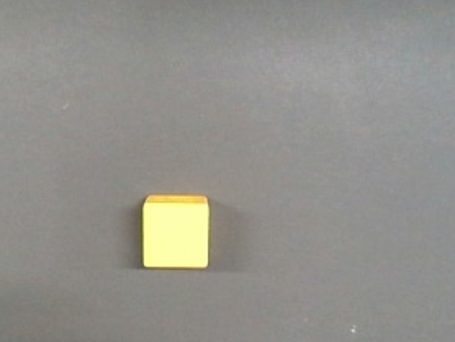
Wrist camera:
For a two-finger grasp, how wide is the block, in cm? 5.3 cm
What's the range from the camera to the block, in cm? 49.0 cm
